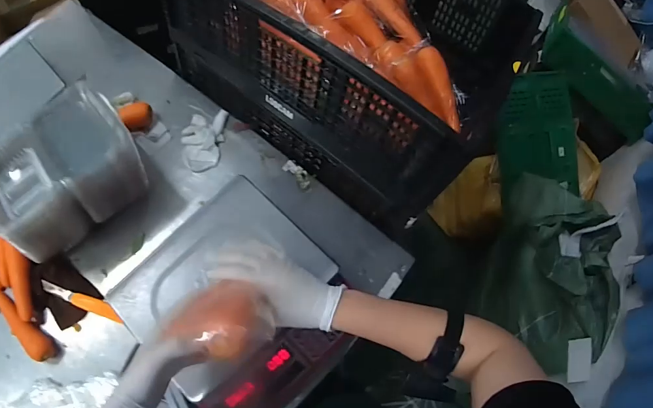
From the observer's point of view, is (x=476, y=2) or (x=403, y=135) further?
(x=476, y=2)

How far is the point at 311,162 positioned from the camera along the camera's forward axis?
0.76 meters

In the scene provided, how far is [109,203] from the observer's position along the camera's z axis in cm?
61.0

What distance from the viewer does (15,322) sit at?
1.768 feet

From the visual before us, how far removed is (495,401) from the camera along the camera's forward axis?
31.9cm

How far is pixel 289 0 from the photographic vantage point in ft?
2.47

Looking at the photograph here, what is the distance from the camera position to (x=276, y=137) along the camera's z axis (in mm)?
765

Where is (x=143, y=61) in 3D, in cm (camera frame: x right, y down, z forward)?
(-40.6, -32.2, 79.7)

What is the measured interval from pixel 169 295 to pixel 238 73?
1.324 feet

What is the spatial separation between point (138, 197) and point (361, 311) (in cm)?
48.6

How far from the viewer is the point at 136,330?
531 millimetres

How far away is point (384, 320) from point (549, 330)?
0.84 meters

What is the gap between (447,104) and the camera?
69.6cm

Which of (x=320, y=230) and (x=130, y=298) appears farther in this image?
(x=320, y=230)

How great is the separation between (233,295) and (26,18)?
6.146ft

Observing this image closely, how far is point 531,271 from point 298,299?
92.2cm

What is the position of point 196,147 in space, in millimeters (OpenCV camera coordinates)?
(-248, -107, 736)

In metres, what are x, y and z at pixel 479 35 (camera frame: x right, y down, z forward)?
(0.329, -0.330, 0.733)

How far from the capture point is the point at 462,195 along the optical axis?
5.242 ft

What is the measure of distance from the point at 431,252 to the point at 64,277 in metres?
1.41
